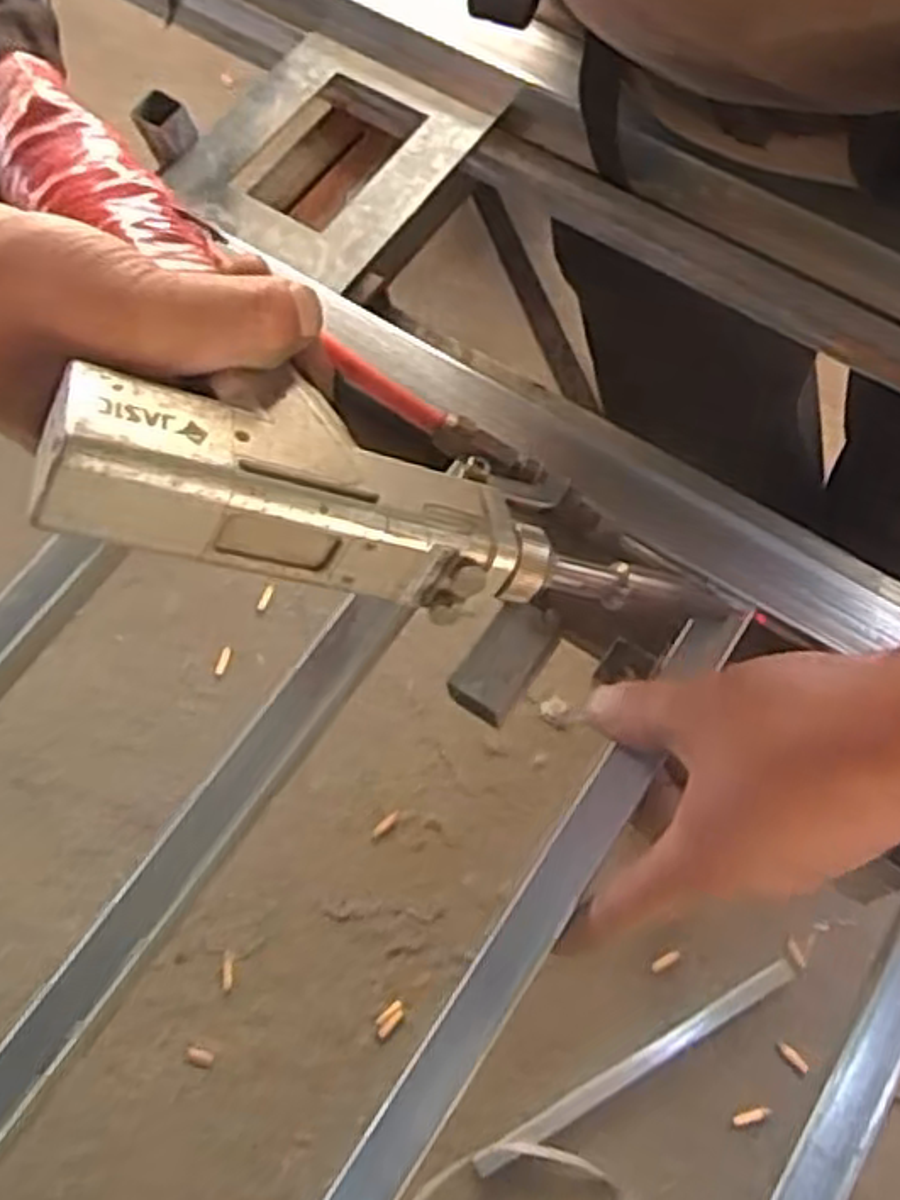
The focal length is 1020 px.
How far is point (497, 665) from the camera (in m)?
0.407
